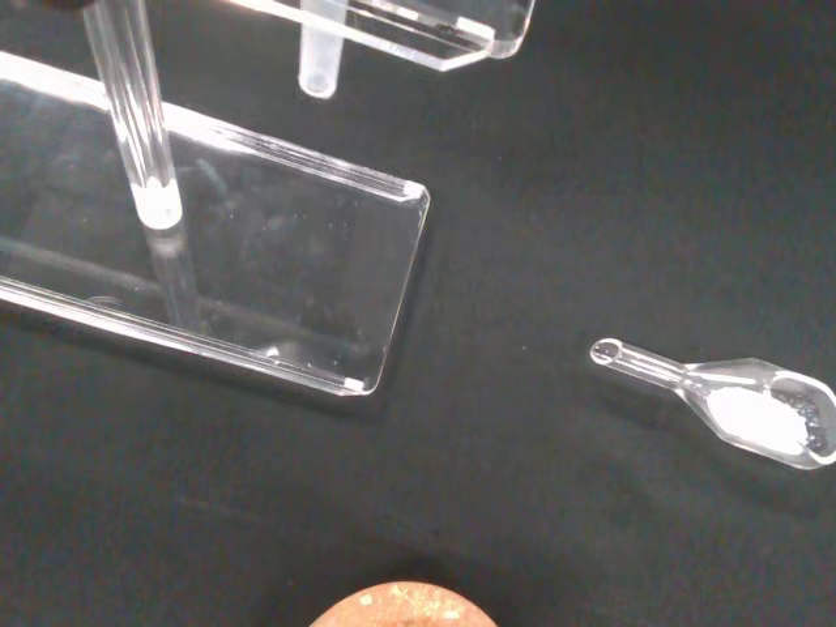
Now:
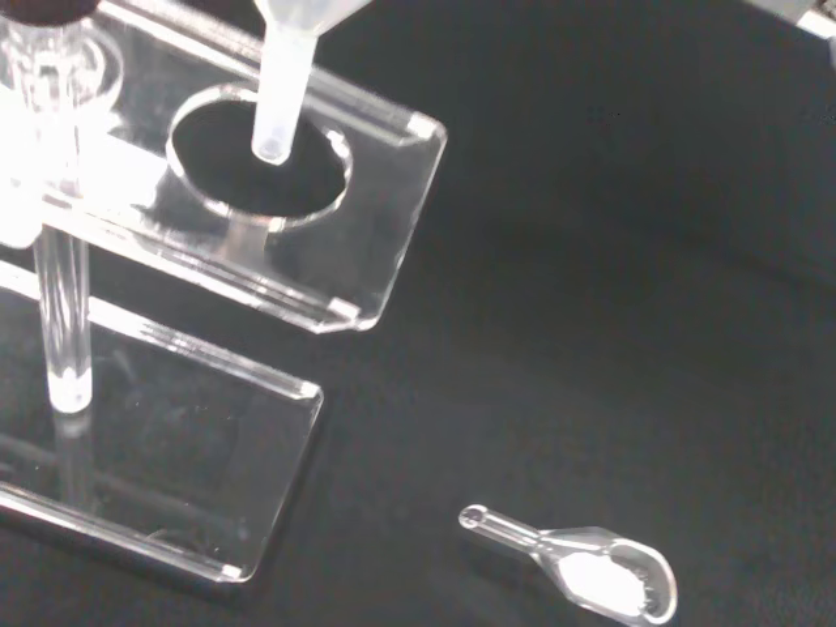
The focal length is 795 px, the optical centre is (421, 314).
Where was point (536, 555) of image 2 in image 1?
[681, 391]
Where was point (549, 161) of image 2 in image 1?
out of view
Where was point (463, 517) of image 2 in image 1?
[594, 352]
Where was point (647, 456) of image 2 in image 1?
[807, 276]
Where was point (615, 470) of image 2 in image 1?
[770, 295]
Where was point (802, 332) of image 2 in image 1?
out of view
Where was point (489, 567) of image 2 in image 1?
[623, 407]
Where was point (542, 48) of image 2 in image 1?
out of view
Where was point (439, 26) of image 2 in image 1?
out of view
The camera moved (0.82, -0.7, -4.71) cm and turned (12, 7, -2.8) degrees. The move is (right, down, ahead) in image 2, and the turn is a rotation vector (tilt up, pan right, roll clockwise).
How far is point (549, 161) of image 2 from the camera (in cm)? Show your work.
Match in image 1: out of view, so can't triangulate
Depth by eye: about 53.4 cm
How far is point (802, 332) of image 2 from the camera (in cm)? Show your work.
Match in image 1: out of view, so can't triangulate
Depth by eye: about 52.3 cm
